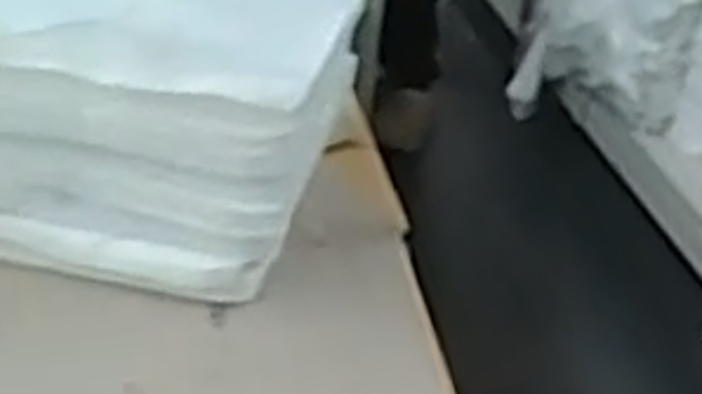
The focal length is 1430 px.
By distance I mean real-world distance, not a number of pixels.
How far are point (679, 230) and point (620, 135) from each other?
312mm

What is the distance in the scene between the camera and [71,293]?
0.521m

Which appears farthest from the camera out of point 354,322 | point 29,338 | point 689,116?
point 689,116

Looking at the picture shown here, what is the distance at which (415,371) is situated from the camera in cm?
49.0

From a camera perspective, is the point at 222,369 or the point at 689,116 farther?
the point at 689,116

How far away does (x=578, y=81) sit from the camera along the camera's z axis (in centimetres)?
276.6

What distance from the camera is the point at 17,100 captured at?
1.644ft

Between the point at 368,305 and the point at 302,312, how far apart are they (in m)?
0.028

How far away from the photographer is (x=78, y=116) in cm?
50.0

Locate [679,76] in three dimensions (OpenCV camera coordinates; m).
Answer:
(0.575, -0.211, 2.549)

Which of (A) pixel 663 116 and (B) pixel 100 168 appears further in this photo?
(A) pixel 663 116

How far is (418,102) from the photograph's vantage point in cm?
297.6

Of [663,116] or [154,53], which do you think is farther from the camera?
[663,116]

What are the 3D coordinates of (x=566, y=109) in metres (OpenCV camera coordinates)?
(0.419, -0.170, 2.817)

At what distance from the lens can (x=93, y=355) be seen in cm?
48.2

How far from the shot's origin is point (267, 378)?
48.2 centimetres

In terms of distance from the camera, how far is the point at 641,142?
256.4 centimetres

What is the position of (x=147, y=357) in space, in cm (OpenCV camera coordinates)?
(-7.0, 5.5, 48.8)

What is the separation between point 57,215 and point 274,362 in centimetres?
9.7

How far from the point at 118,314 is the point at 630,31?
2.250m

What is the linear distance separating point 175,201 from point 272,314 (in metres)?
0.059

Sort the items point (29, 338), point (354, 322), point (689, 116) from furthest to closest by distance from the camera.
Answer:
point (689, 116) → point (354, 322) → point (29, 338)

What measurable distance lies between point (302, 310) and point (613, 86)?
2.181 metres
